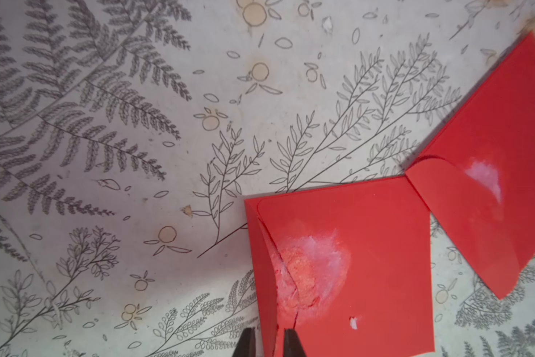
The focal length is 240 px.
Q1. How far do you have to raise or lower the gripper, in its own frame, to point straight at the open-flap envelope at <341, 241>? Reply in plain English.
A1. 6 millimetres up in the tool frame.

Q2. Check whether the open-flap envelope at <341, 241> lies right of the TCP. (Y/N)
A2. Y.

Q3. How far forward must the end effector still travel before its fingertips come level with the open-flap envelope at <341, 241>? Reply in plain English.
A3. The open-flap envelope at <341, 241>: 50 millimetres.

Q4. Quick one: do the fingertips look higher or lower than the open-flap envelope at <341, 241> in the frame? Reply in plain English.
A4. The fingertips are lower in the frame.

